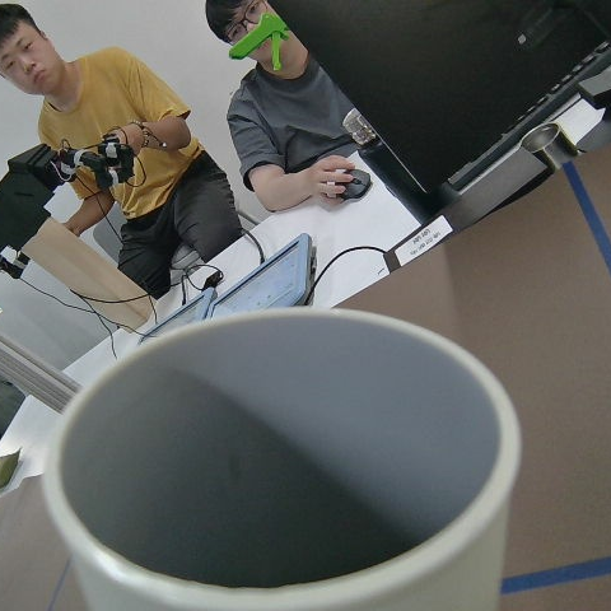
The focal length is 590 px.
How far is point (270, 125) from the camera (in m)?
1.551
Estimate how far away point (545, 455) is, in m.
0.427
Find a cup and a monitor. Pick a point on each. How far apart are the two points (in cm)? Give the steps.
Cup: pixel (297, 458), depth: about 15.0 cm
Monitor: pixel (449, 77), depth: about 64.9 cm
Offset in the image plane: about 35.7 cm
Depth offset = 64.9 - 15.0 = 49.9 cm
Straight-line distance = sqrt(offset in the image plane^2 + depth offset^2) = sqrt(35.7^2 + 49.9^2) = 61.4 cm
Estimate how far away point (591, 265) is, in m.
0.507
